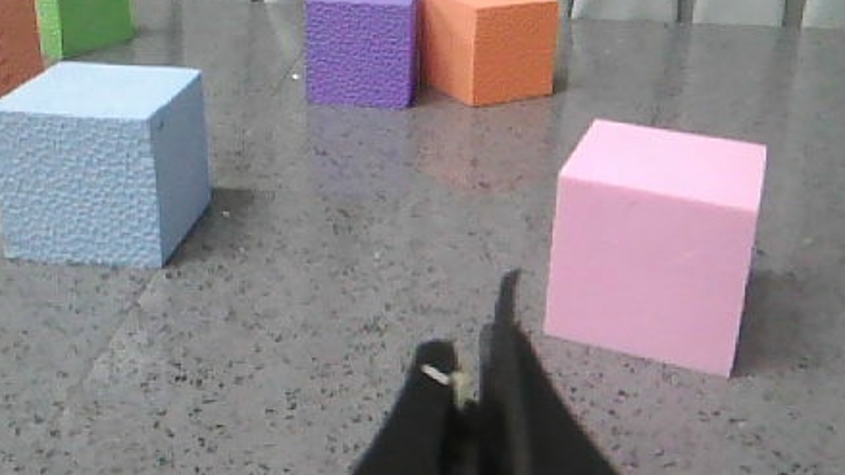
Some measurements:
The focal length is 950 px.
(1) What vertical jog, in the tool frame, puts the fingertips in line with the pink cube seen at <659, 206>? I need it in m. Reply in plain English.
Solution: The up/down move of the end effector in its own frame that lines it up with the pink cube seen at <659, 206> is 0.049 m down.
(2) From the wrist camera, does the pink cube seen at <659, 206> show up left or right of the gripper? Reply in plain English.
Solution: My answer: right.
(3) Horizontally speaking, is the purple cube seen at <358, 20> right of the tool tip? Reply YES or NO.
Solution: NO.
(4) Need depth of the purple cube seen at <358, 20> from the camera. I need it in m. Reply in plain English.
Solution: 0.526 m.
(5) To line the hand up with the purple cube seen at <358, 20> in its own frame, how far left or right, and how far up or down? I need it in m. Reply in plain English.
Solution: You'd move 0.061 m to the left and 0.046 m down.
